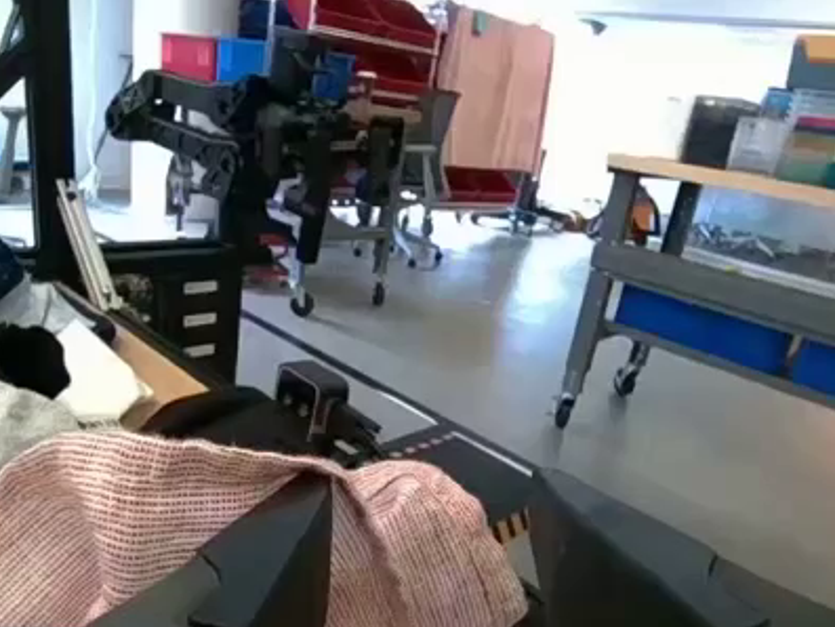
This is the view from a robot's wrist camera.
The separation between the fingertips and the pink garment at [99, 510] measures 2 in.
